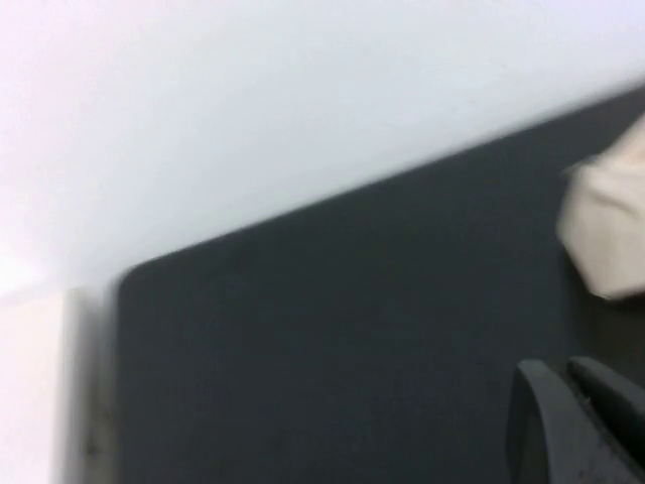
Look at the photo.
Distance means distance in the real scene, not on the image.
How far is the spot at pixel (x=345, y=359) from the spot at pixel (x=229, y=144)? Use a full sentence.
The straight-line distance between the spot at pixel (x=345, y=359) and the spot at pixel (x=229, y=144) is 224 mm.
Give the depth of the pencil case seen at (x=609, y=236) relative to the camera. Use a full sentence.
The camera depth at the pencil case seen at (x=609, y=236) is 416 mm.
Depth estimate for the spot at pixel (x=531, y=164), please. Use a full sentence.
The spot at pixel (x=531, y=164) appears at a camera distance of 567 mm.
